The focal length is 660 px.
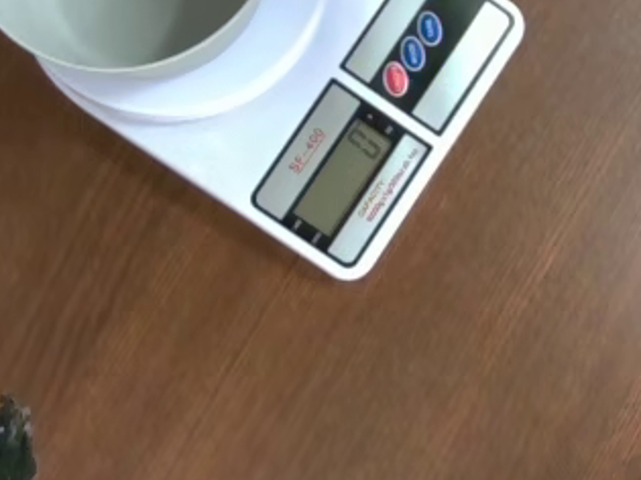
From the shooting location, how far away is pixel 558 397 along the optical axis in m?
0.303

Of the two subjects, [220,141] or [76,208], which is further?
[76,208]

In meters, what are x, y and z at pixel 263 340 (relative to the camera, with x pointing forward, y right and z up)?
(0.311, -0.026, -0.047)

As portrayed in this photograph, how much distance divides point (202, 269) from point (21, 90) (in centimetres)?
12.6

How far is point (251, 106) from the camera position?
0.294 m

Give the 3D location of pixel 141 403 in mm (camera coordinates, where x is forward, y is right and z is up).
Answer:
(311, -82, -75)

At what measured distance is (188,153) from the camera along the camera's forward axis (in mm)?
295

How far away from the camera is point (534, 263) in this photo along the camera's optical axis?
1.012 ft

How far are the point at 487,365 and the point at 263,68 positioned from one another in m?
0.169

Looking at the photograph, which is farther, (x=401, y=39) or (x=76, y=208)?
(x=76, y=208)

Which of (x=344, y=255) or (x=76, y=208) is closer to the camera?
(x=344, y=255)

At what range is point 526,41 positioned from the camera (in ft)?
1.041

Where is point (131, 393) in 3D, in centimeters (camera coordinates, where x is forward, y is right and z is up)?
(31.1, -8.7, -7.1)

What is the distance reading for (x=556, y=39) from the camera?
31.7cm

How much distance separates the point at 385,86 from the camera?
0.979ft

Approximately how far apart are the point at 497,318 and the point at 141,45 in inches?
7.87

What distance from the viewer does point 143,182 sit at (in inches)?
12.56

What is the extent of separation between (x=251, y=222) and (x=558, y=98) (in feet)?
0.523

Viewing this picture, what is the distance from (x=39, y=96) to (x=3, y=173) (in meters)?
0.041

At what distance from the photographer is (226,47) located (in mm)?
274

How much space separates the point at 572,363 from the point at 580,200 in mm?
77
